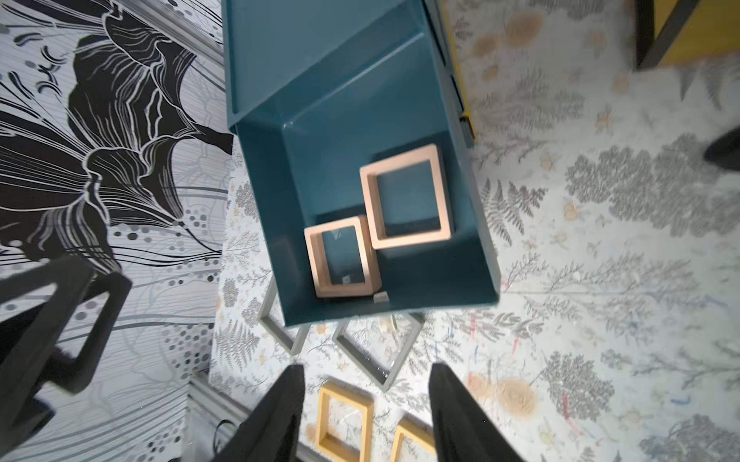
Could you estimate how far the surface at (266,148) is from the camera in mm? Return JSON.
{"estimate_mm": 273}
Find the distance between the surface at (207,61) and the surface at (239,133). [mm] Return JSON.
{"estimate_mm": 543}
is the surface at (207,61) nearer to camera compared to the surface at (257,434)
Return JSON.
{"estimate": false}
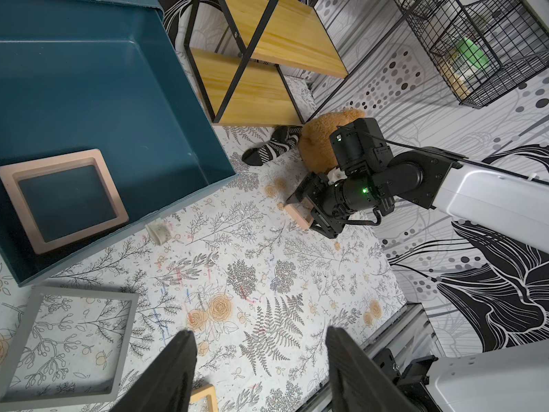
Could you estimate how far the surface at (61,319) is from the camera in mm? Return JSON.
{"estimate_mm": 253}
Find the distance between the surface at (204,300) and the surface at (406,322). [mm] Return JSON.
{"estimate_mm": 551}
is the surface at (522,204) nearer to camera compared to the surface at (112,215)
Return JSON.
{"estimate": false}
